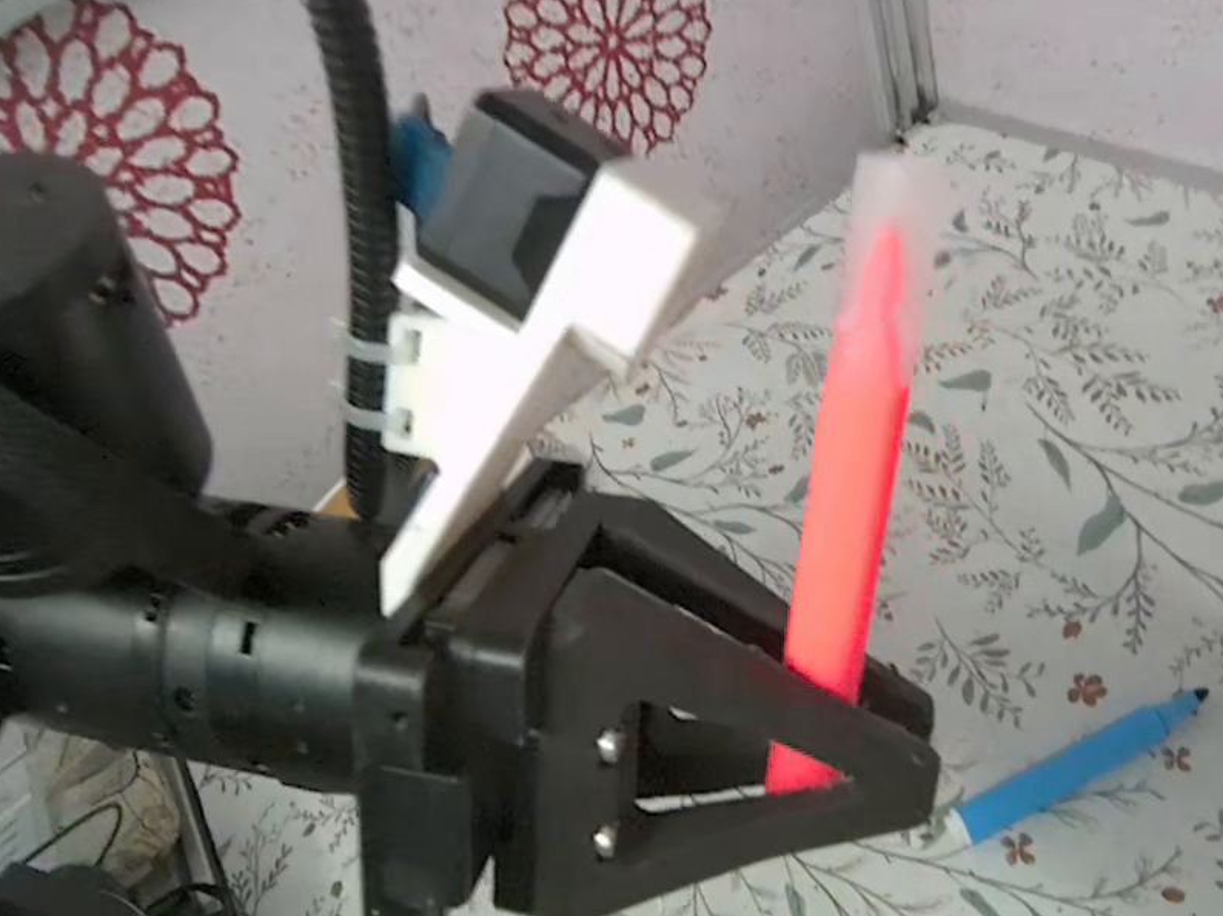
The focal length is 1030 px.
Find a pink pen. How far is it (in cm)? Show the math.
Pixel: (894, 213)
Edges: (822, 687), (906, 156)
Apparent size = √((906 − 822)² + (687 − 156)²) = 538 px
True size ≈ 9.3 cm
Distance from the camera = focal length × true size ÷ apparent size = 1030 × 9.3 ÷ 538 = 17.8 cm
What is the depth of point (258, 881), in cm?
55.4
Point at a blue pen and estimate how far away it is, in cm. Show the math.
Pixel: (1068, 772)
Edges: (965, 827), (1203, 701)
Apparent size = √((1203 − 965)² + (827 − 701)²) = 269 px
True size ≈ 11.4 cm
Distance from the camera = focal length × true size ÷ apparent size = 1030 × 11.4 ÷ 269 = 43.7 cm
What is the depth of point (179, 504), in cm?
20.0
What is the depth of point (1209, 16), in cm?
63.9
